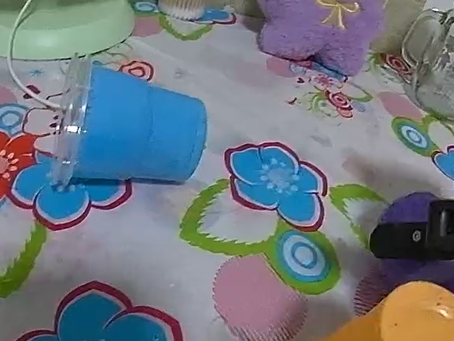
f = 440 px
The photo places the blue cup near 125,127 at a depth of 8.8 in.
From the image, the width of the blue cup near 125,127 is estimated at 3.1 in.
